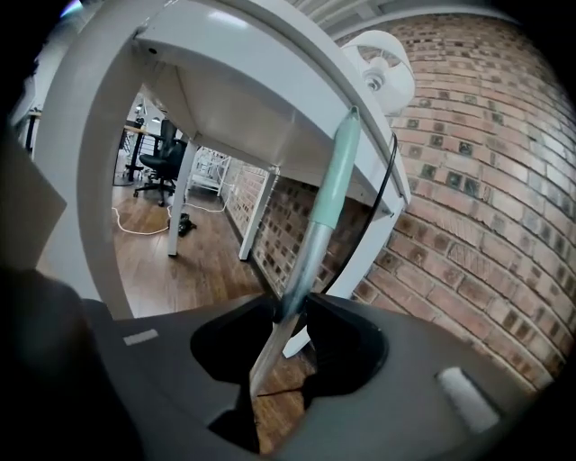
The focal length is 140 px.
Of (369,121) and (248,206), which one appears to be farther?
(248,206)

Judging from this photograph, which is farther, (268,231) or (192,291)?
(268,231)

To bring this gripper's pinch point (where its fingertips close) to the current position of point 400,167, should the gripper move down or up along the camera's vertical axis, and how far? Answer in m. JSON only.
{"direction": "up", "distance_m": 0.160}

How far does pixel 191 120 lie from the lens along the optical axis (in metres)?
0.329

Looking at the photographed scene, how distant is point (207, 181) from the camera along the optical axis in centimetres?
253.4

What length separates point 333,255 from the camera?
0.508m

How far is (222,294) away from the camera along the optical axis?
2.157 feet

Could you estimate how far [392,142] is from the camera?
0.142 m

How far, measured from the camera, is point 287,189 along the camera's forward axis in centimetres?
80.3

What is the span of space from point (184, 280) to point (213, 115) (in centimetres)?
77.2

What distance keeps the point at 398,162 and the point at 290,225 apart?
592 mm

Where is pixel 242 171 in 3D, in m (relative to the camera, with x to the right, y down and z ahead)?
(-0.591, -0.722, 1.599)

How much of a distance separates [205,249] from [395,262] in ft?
3.711

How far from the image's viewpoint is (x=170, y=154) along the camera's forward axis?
112.1cm

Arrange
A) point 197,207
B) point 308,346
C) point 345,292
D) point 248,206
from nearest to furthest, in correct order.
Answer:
point 345,292 < point 308,346 < point 248,206 < point 197,207

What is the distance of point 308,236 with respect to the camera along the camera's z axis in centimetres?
10.1

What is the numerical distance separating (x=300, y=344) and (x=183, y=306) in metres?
0.541

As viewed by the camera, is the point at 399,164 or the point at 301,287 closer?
the point at 301,287

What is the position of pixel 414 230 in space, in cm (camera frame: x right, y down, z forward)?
(36.3, 0.5, 31.1)

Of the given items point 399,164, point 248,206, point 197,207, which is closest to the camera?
point 399,164

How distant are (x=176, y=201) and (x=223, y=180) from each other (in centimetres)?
211.8

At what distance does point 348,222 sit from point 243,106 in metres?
0.464

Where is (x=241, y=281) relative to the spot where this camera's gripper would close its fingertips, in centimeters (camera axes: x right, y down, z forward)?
(-30.0, 29.0, 71.2)

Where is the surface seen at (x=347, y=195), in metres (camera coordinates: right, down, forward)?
(0.191, -0.106, 0.416)

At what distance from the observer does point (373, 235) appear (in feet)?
1.055

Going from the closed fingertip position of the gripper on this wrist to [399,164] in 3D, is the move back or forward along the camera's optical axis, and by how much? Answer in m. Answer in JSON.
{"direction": "forward", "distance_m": 0.075}

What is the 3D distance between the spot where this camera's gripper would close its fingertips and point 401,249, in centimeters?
40.8
